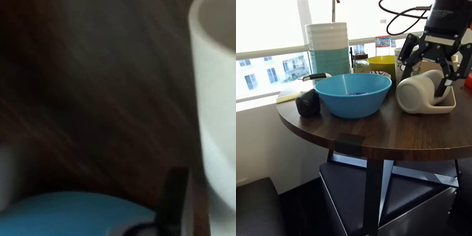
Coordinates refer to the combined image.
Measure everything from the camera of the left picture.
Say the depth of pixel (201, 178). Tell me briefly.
The depth at pixel (201, 178) is 8.7 inches.
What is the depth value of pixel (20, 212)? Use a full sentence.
The distance between the camera and pixel (20, 212) comes out to 8.7 inches.
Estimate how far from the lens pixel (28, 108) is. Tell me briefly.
The z-distance from the camera to pixel (28, 108) is 8.9 inches.
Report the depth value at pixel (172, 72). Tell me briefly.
The depth of pixel (172, 72) is 7.7 inches.
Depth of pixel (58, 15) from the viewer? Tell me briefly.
Pixel (58, 15) sits 7.7 inches from the camera.
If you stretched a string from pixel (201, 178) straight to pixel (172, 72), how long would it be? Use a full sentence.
Measured in 3D, the distance from pixel (201, 178) to pixel (172, 72) is 2.1 inches.
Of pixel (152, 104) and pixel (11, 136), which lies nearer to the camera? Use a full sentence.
Comparing pixel (152, 104) and pixel (11, 136), the smaller distance from the camera belongs to pixel (152, 104).
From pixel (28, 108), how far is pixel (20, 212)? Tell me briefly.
Pixel (28, 108) and pixel (20, 212) are 1.7 inches apart.
